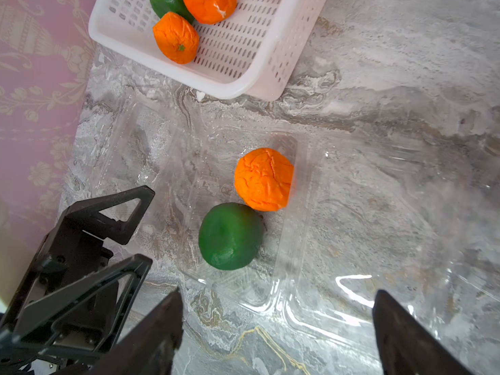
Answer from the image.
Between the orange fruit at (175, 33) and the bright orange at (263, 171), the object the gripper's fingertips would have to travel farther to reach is the orange fruit.
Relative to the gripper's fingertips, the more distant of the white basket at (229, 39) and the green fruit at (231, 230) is the white basket.
